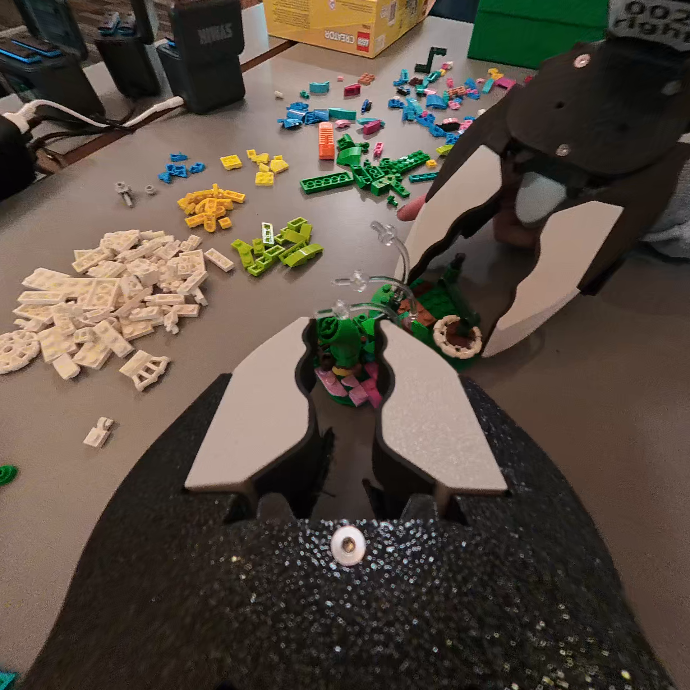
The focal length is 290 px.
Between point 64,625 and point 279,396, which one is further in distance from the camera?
point 279,396

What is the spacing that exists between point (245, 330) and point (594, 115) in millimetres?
215

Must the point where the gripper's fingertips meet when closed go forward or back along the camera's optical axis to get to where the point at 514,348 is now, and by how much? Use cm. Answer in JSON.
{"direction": "forward", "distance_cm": 4.6}

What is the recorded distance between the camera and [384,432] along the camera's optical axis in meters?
0.074

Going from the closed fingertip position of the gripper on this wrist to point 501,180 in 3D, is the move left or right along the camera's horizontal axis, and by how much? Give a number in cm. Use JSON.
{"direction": "right", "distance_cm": 8.5}

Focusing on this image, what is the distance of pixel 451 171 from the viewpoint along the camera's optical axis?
0.169 meters

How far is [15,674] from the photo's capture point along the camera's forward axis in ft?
0.345

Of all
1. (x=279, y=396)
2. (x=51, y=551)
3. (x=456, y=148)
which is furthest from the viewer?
(x=456, y=148)

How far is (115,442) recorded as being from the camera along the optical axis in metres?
0.150

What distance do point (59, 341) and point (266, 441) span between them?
0.185 metres

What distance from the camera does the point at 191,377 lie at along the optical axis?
0.558 feet

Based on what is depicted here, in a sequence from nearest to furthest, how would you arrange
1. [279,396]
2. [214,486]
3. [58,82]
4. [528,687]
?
[528,687]
[214,486]
[279,396]
[58,82]

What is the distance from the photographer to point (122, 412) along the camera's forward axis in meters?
0.158

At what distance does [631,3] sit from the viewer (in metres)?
0.112

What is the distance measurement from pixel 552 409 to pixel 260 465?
0.573ft

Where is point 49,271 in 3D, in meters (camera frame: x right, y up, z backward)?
(-0.205, 0.051, -0.201)

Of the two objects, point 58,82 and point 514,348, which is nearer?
point 514,348

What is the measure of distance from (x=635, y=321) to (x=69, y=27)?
0.538m

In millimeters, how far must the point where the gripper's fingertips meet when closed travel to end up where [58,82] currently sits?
384

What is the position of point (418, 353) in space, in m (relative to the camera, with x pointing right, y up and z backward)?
(0.026, -0.003, -0.103)

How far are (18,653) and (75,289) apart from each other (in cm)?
18.4

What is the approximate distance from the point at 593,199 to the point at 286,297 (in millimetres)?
177

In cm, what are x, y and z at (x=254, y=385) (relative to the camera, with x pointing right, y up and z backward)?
(-2.8, -1.2, -8.8)

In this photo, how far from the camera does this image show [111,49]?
309 mm

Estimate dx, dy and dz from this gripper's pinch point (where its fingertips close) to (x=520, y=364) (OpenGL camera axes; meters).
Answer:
(0.111, -0.023, -0.040)

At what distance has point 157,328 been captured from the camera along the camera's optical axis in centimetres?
18.6
